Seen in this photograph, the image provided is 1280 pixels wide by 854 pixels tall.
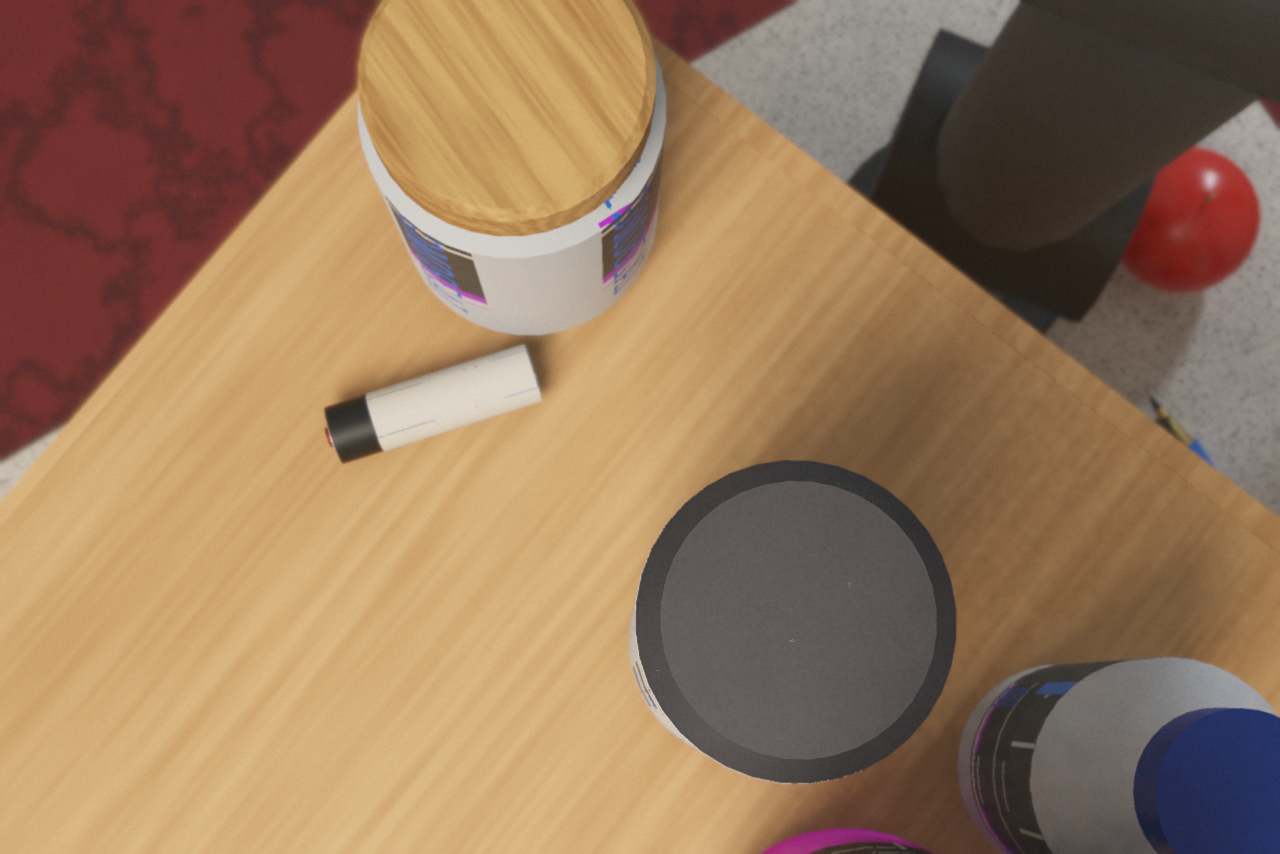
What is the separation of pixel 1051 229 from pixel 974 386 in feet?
0.83

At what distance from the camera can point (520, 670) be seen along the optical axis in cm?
41.5

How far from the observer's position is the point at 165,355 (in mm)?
425

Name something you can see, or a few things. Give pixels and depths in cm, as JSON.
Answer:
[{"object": "can", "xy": [793, 622], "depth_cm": 28.4}, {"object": "jar", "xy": [516, 151], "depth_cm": 32.9}]

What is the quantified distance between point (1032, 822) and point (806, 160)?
0.17 m

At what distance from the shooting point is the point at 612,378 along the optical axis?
426 millimetres

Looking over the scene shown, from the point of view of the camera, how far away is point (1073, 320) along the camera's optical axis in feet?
2.44

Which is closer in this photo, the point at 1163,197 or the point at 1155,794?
the point at 1155,794

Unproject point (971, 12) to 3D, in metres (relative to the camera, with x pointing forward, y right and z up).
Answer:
(0.920, 0.174, 0.218)

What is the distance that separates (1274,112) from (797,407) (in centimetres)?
149.5

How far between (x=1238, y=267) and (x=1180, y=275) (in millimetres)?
31

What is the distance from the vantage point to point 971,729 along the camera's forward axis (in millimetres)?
406

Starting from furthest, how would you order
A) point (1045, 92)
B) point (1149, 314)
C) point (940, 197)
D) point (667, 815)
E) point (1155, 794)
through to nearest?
point (1149, 314), point (940, 197), point (1045, 92), point (667, 815), point (1155, 794)

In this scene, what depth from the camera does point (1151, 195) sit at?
84.4 centimetres

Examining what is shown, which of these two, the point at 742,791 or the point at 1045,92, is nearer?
the point at 742,791

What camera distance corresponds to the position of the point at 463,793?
41.0 cm

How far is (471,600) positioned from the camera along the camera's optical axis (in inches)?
16.42

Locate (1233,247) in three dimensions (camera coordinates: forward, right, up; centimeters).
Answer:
(84.2, 28.5, 8.6)
